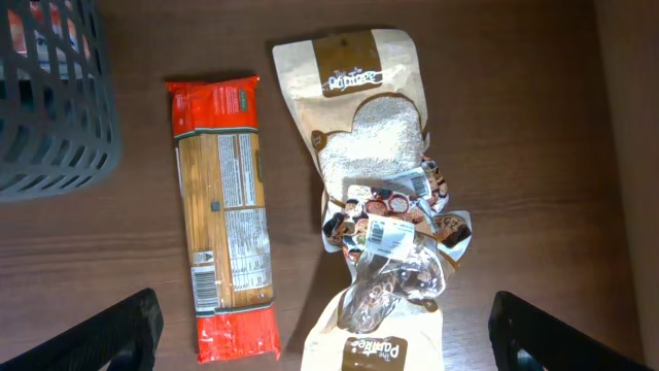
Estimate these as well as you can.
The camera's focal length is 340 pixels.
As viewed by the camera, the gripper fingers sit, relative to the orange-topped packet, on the right.
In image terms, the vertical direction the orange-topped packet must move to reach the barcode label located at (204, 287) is down.
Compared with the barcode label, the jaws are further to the right in the image.
